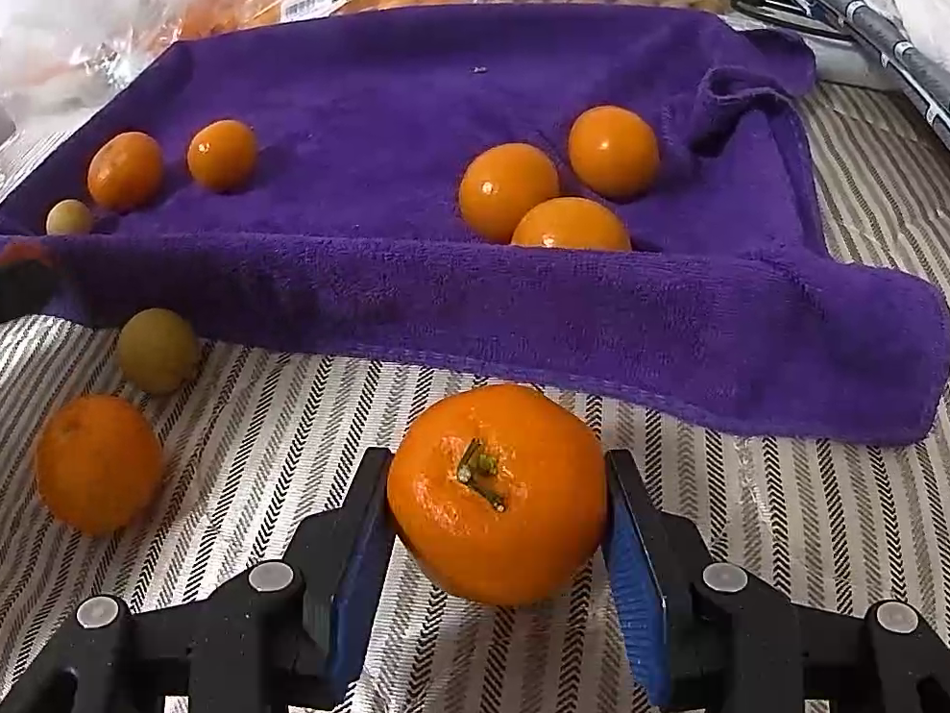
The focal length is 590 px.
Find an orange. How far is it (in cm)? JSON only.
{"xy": [499, 494], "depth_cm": 9.5}
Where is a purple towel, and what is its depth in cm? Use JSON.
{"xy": [728, 321], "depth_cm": 13.4}
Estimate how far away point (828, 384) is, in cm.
13.4
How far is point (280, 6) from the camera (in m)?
0.37
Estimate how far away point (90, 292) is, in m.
0.18
